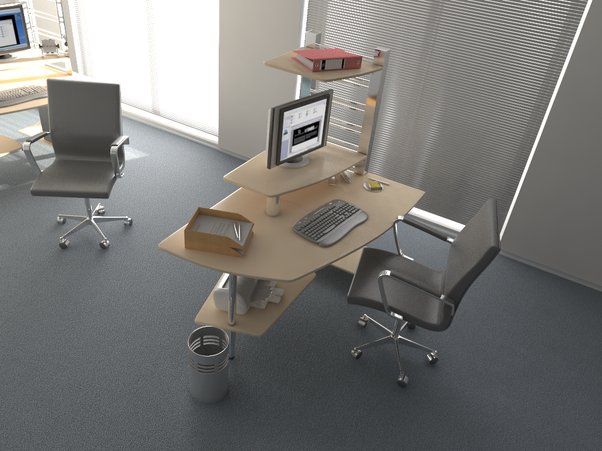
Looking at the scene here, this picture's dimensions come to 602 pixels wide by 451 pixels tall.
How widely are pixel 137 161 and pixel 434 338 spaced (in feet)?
10.3

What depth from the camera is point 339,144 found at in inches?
180

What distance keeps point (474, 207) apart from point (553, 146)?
31.1 inches

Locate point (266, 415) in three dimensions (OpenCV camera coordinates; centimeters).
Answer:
(-18, 100, 275)

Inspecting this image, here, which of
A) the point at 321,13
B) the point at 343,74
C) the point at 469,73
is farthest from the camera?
the point at 321,13

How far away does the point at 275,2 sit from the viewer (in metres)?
4.20

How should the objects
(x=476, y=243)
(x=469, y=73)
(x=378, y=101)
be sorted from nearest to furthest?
(x=476, y=243), (x=378, y=101), (x=469, y=73)

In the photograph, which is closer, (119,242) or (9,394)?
(9,394)

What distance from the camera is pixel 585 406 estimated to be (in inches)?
118

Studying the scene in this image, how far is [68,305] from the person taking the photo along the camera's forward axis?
3.28 metres

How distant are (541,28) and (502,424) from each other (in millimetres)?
2489

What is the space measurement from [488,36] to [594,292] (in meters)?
2.03

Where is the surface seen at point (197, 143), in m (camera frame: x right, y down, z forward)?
(-1.06, -0.84, 5.31)

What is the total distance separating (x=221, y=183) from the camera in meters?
4.69

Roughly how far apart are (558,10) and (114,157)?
3.01 metres

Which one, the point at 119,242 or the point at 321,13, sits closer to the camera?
the point at 119,242

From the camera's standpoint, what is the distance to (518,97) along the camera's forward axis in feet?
12.0

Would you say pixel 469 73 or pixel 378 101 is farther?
pixel 469 73

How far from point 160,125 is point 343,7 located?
2433mm

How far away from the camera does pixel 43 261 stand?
359cm

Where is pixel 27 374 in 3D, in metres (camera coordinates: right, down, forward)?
(-1.48, 0.81, 2.82)

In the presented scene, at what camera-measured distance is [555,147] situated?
3636 millimetres

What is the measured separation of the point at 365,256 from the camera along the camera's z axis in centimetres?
309
